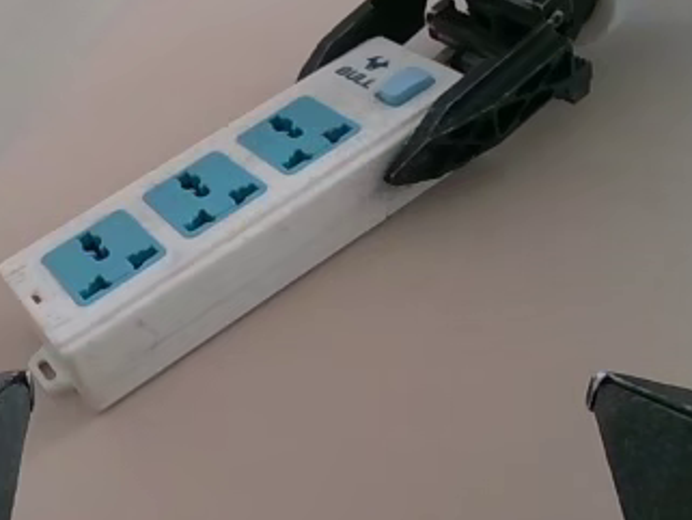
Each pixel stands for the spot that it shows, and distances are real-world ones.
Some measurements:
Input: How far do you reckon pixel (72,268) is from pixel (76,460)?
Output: 6.5 cm.
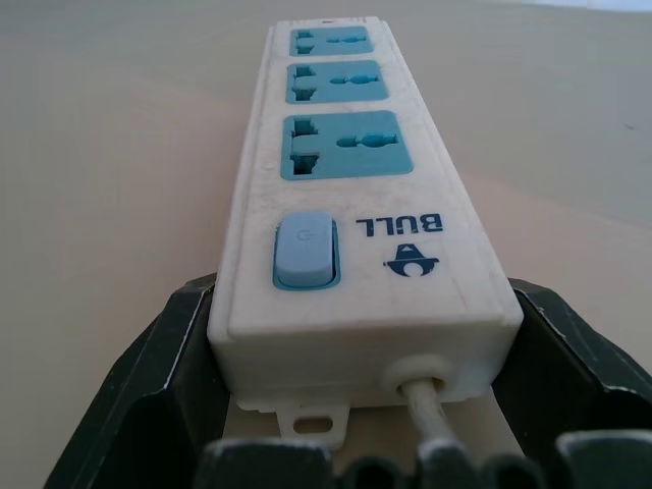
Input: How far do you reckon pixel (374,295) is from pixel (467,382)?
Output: 2.9 cm.
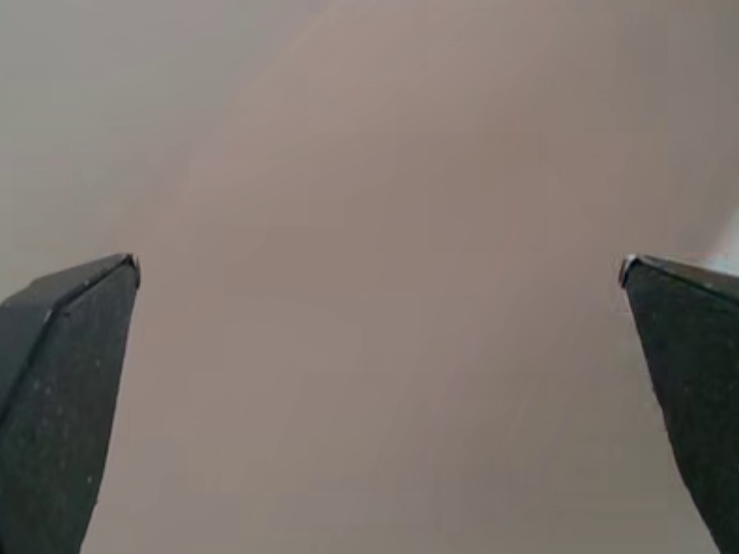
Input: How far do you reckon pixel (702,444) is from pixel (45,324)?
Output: 7.4 cm.
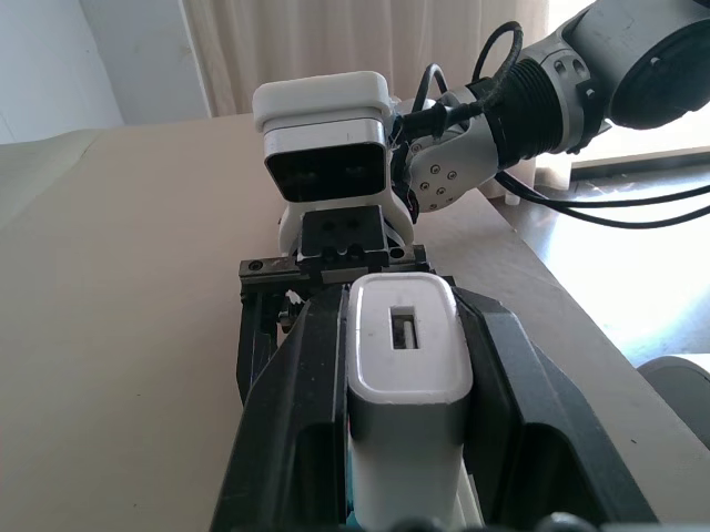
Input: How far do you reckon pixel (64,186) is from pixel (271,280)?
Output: 43.6 cm.
